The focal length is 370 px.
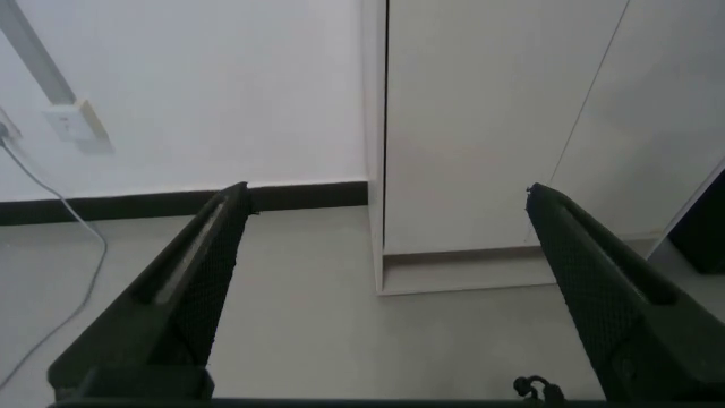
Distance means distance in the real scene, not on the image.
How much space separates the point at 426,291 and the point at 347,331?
17.3 centimetres

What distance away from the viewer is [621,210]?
0.612m

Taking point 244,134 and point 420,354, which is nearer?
point 420,354

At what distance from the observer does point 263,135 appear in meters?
0.785

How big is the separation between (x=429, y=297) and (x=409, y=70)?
45.9cm

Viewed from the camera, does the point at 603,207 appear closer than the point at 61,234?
Yes

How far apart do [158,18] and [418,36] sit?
48.4cm

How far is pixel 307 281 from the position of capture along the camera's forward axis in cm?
76.1

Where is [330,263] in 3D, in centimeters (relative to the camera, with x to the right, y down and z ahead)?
(-6.3, 11.5, 79.4)

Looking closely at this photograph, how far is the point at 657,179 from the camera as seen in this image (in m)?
0.570

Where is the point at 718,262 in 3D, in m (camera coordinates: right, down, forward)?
(0.725, 0.106, 0.738)

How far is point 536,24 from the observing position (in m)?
0.403

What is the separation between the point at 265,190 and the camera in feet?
2.865

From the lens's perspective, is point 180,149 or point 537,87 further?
point 180,149

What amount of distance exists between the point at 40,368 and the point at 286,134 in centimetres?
61.1

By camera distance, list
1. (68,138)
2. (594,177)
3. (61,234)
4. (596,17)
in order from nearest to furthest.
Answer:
1. (596,17)
2. (594,177)
3. (68,138)
4. (61,234)

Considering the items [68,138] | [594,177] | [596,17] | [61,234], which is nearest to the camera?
[596,17]

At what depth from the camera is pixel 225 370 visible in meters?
0.634

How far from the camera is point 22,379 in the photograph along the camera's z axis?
635mm

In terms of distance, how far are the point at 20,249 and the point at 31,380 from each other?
356 millimetres

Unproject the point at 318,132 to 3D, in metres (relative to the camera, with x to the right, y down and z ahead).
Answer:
(-0.086, -0.165, 0.788)

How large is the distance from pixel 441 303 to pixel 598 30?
1.655 ft

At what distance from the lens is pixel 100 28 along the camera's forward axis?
2.065 ft
